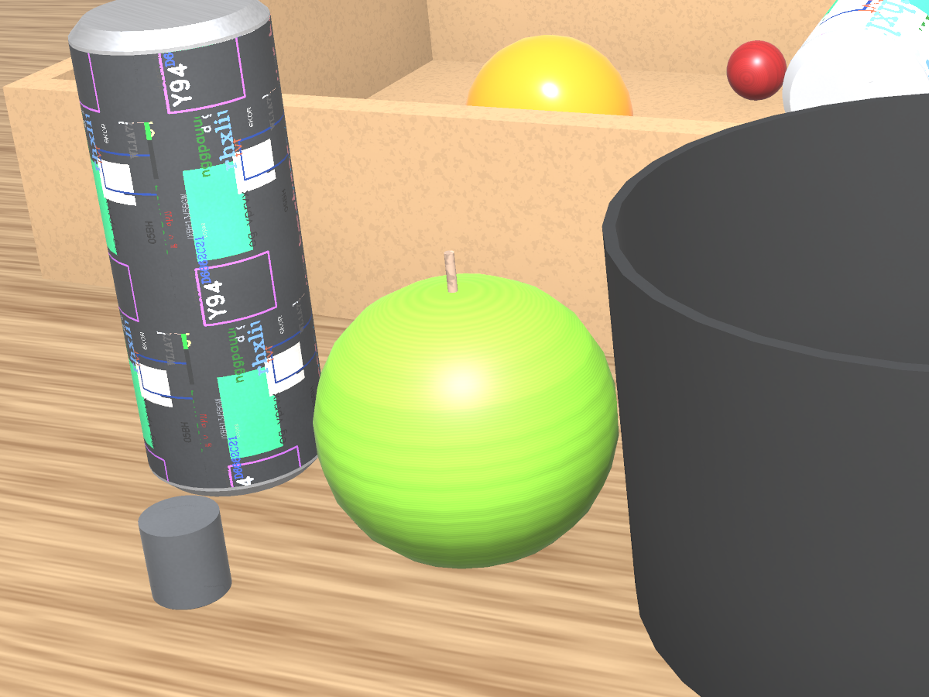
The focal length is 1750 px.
Let me know the depth of the ball near (756, 70). [millimeters] Answer in JSON.
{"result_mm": 756}
Work out how far the can near (202, 237) is from the camera's viewpoint. [millimeters] Answer in JSON.
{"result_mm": 458}
How far away from the viewer does the cap near (185, 552) sit in millimeters? Answer in JSON.
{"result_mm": 435}
how far away is the spot at (704, 458) from the camera in this shot
[millimeters] Answer in JSON.
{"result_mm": 356}
How far apart, point to point, are the cap near (185, 552) and the ball near (756, 70) in millimeters? Answer in JSON.
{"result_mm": 413}
